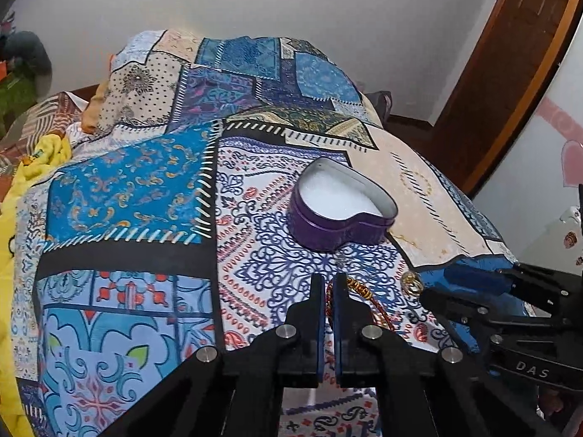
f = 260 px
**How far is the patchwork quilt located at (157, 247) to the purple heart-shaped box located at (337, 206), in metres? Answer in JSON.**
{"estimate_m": 0.157}

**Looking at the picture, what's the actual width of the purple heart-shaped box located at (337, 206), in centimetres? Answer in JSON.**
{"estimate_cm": 9.2}

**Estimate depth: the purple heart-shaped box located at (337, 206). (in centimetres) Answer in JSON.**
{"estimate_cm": 22.8}

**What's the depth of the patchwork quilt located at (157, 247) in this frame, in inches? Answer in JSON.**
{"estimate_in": 6.4}

